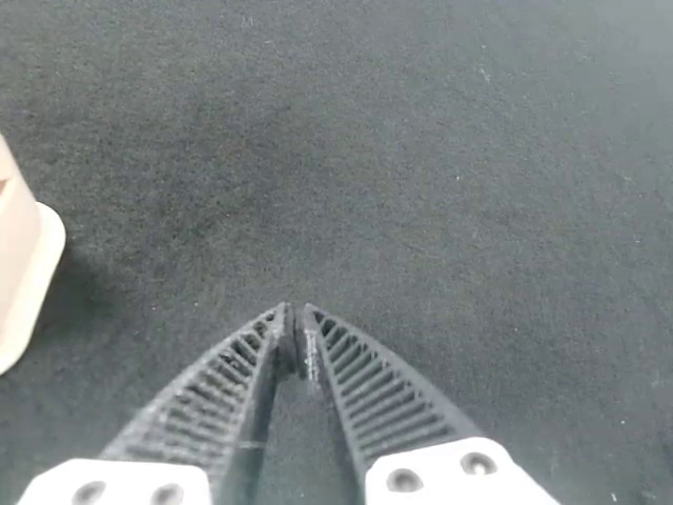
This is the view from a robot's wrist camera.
Measured from the camera, the surface at (x=590, y=462) is 177 mm away.
From where the picture was taken, the surface at (x=58, y=57) is about 205 mm away.
Of the two, the surface at (x=644, y=323) and the surface at (x=588, y=476), the one nearest the camera is the surface at (x=588, y=476).
